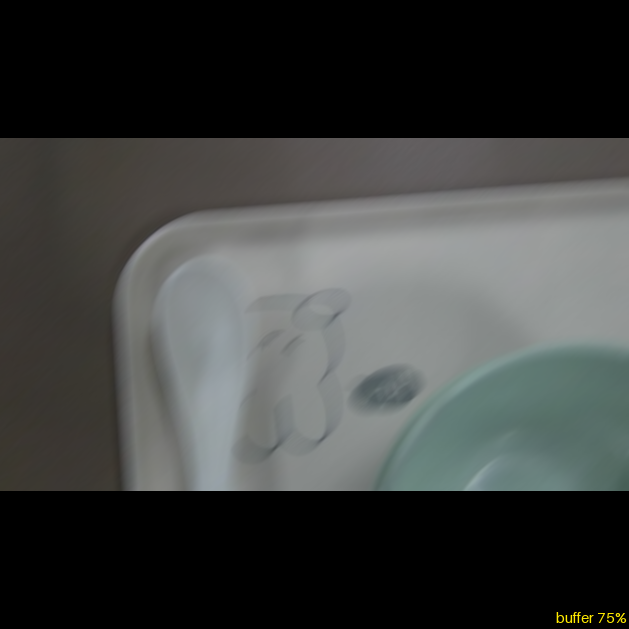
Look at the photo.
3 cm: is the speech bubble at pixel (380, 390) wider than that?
no
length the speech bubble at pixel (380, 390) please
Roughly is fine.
I'd put the speech bubble at pixel (380, 390) at 3 cm.
